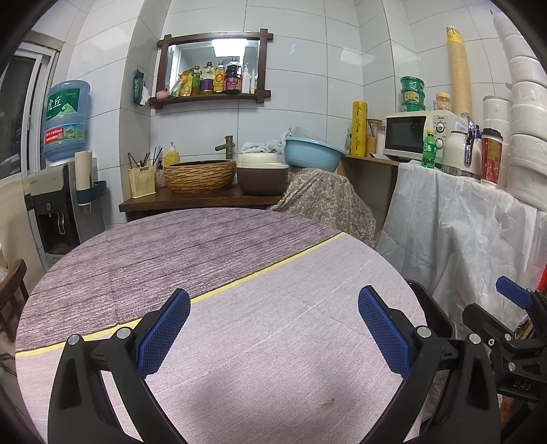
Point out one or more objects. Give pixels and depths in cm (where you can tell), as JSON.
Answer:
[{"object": "woven basket", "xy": [200, 174], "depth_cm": 86.7}, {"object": "microwave", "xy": [417, 137], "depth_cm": 73.3}, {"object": "brown pot", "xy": [262, 174], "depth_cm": 86.2}, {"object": "round table", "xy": [219, 260], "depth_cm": 39.7}, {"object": "white-draped shelf", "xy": [462, 219]}, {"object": "water dispenser", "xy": [58, 205]}]

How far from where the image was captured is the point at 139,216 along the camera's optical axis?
894mm

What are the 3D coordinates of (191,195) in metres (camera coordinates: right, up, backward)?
(-0.384, 0.154, -0.906)

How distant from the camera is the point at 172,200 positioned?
0.85 metres

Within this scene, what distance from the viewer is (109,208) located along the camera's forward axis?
84.3 cm

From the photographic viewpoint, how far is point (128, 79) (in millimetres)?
660

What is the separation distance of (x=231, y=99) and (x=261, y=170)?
0.67m

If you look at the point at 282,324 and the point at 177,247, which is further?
the point at 177,247

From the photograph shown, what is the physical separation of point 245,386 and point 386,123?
1.27 metres

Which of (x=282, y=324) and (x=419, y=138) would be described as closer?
(x=282, y=324)

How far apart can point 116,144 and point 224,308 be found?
993 mm

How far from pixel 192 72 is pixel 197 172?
72.1 cm

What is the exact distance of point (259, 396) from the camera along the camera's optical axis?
6.16 inches

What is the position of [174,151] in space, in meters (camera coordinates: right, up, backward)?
(-0.617, 0.480, -1.127)

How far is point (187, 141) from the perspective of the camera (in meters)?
1.17

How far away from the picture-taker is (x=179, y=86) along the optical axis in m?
0.95

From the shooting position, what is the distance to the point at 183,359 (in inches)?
7.37
